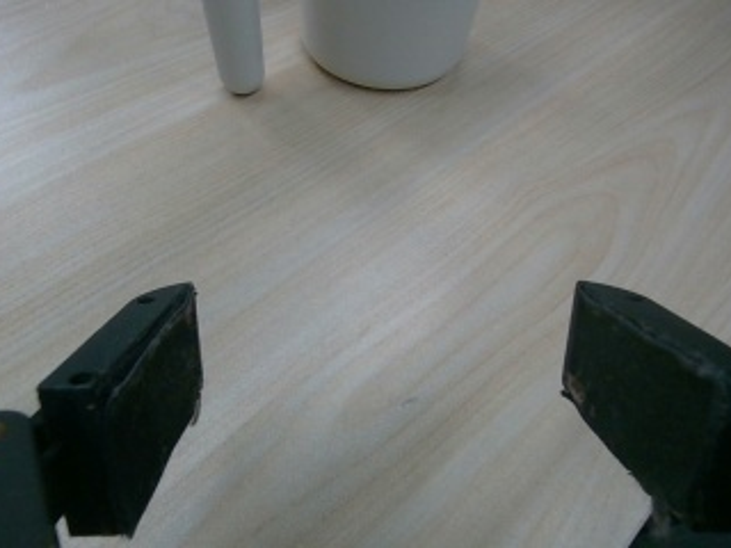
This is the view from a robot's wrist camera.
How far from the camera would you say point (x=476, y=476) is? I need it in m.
~0.125 m.
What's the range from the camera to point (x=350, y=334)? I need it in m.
~0.143 m.
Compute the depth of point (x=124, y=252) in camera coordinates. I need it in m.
~0.150 m.
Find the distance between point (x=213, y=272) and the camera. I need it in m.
~0.149 m.
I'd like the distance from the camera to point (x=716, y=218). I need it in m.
~0.181 m.
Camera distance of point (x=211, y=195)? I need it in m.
~0.166 m.
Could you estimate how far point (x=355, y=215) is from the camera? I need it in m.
~0.166 m.
